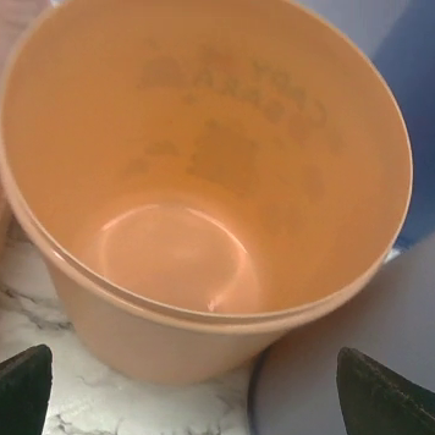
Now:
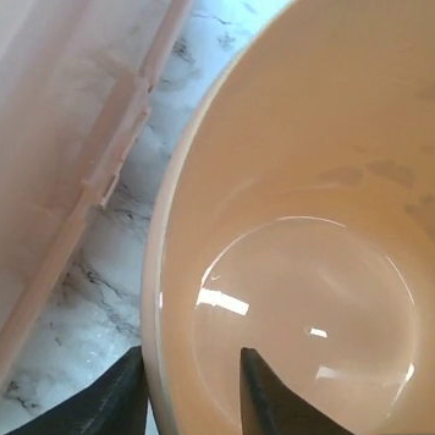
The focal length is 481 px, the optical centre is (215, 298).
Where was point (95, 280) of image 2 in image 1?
[13, 295]
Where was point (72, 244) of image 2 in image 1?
out of view
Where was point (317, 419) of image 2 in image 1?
on the gripper
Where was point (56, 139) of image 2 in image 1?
out of view
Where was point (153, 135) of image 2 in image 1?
hidden
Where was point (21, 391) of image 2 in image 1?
out of view
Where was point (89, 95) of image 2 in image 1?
out of view
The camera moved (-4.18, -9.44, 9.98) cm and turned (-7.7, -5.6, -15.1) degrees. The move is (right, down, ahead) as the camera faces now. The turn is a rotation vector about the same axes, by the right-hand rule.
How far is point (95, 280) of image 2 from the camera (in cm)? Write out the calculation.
In image 1: (13, 295)
Lens distortion: small
With the camera's turn undone = (13, 295) rotated by (7.7, 5.6, 15.1) degrees = (79, 186)
Shift in y = 186 - 280 = -94 px
Pixels from centre = 186 - 298 = -112 px
Depth = (focal length · move down - pixels from centre · move ahead) / shift = (481 · (-9.44) - (-112) · 9.98) / (-94) = (-4540.64 - (-1117.76)) / (-94) = -3422.88 / (-94) = 36.4 cm
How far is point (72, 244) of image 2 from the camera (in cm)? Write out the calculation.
In image 1: out of view, so can't triangulate
Depth by eye ≈ 25.4 cm
